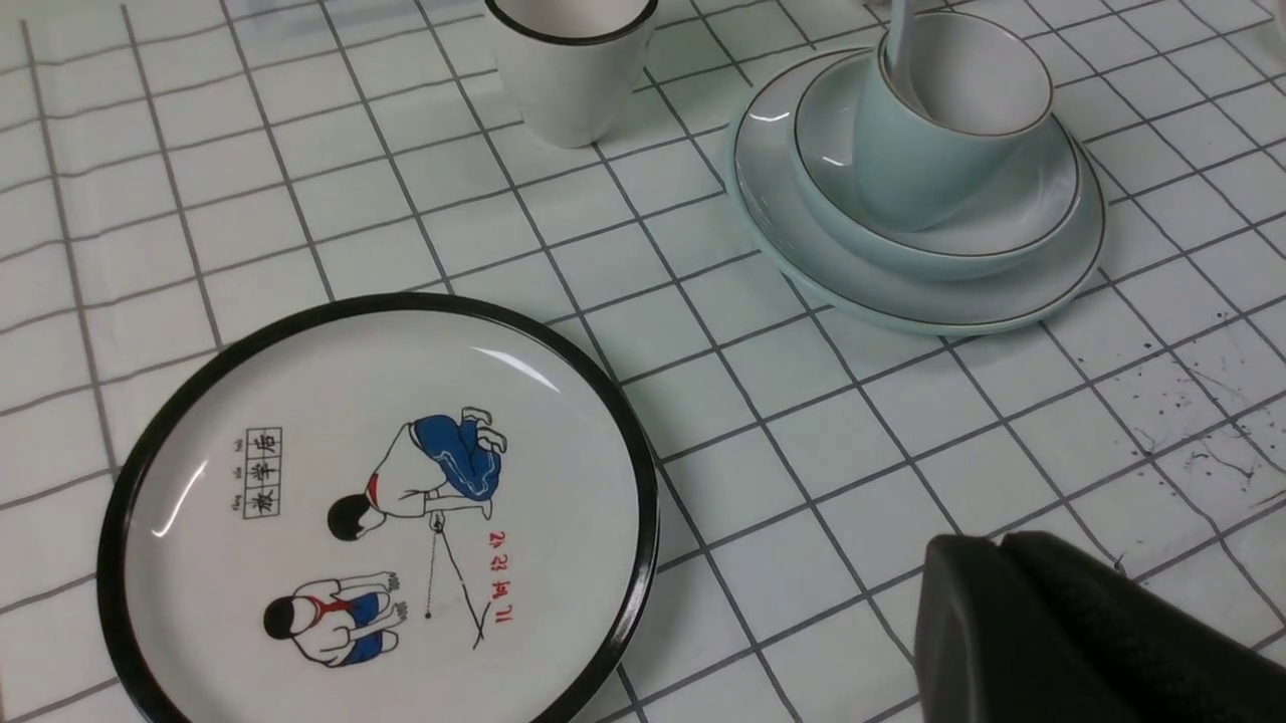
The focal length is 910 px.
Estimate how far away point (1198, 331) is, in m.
0.417
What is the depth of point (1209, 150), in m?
0.483
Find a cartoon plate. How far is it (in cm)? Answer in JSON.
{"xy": [301, 402], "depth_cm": 35.2}
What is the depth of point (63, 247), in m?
0.391
